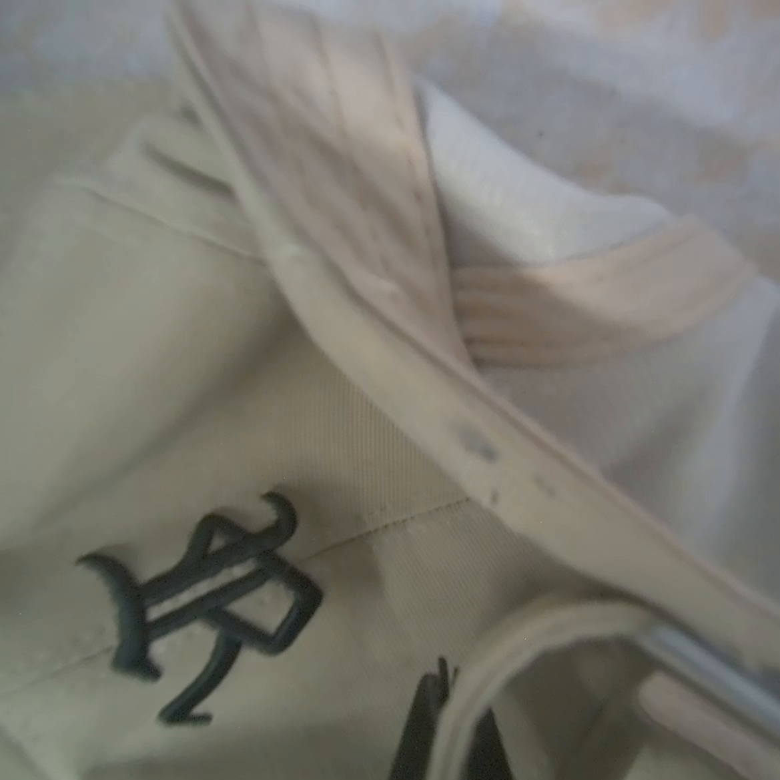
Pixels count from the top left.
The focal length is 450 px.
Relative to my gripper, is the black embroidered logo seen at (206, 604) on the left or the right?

Should be left.

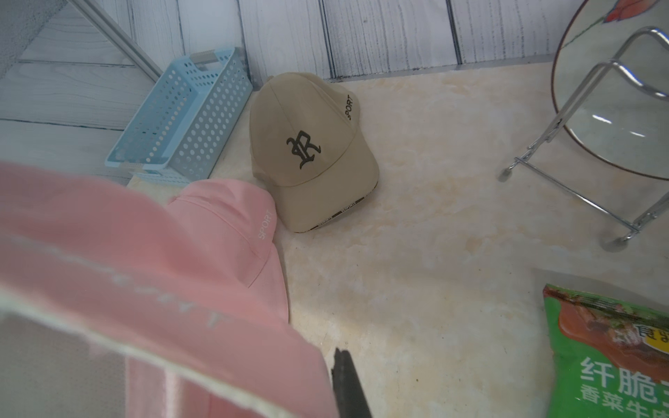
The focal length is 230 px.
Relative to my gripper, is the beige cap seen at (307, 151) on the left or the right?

Should be left.

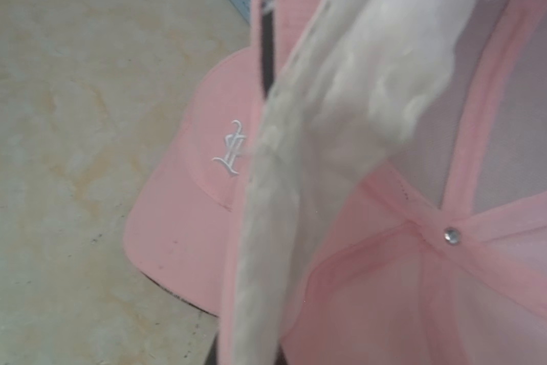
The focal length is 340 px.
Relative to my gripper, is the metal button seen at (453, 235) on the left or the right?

Should be right.

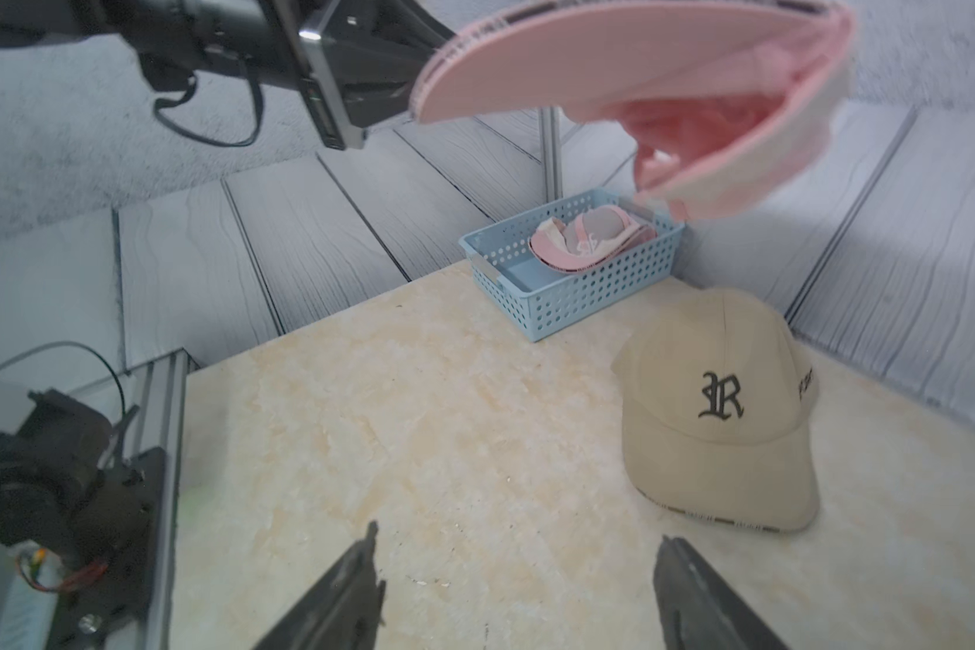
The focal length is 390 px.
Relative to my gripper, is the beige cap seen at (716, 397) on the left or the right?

Should be right.

